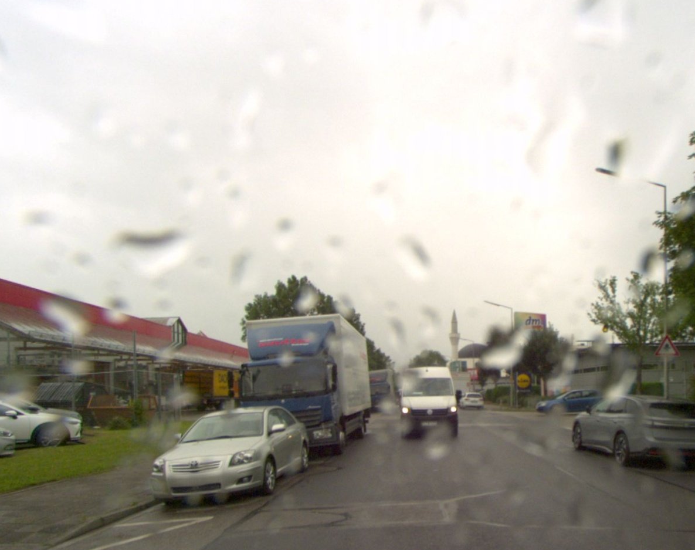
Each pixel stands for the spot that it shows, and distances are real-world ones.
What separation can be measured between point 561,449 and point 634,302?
21.9 m

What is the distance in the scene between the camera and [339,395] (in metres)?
14.2

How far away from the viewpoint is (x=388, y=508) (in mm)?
7341

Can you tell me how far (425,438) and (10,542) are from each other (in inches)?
487

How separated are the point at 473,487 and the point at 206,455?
436cm

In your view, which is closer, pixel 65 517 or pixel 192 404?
pixel 65 517

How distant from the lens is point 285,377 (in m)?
14.5

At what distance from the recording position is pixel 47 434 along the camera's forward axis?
16481 mm

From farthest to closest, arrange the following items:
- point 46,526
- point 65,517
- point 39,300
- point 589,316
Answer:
1. point 39,300
2. point 589,316
3. point 65,517
4. point 46,526

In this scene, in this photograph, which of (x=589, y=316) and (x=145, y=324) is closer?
(x=589, y=316)

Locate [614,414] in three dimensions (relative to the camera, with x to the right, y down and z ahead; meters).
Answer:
(6.19, 3.08, 11.14)

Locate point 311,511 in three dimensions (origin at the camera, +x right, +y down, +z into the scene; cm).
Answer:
(-51, 345, 753)

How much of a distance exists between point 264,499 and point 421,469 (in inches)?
153

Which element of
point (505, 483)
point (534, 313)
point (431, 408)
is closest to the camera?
point (505, 483)

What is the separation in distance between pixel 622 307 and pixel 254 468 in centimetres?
3264

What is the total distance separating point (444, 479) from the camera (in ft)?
31.2

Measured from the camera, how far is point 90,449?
15.9 metres

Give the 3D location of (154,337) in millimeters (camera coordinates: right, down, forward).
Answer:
(-18702, 6601, 57412)

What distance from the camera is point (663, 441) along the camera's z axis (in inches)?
360

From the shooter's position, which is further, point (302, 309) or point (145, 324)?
point (145, 324)

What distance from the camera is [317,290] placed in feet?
144

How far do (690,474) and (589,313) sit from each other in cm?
2661

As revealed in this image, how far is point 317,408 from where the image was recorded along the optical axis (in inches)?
497
